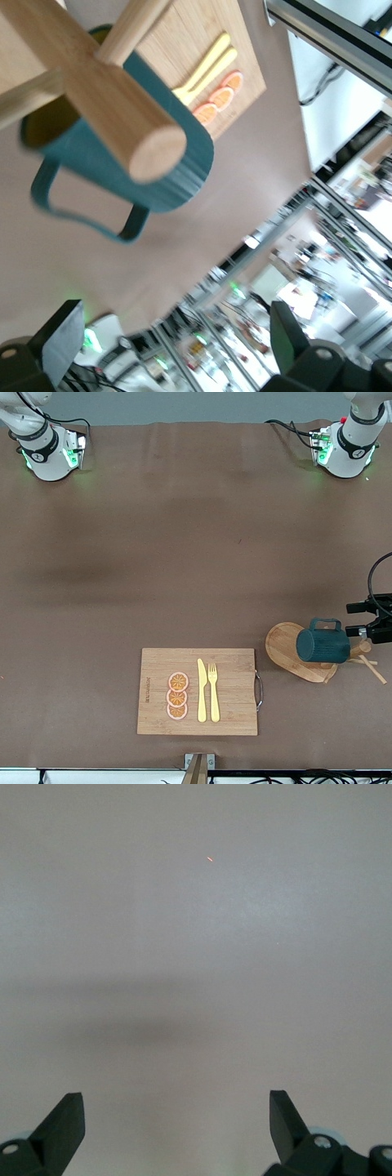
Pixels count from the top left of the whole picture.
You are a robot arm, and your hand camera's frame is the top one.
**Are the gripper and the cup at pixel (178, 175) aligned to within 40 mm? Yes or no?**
No

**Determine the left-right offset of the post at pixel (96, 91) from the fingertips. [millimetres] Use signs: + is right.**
-25

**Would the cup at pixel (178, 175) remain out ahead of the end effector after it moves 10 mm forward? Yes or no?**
Yes

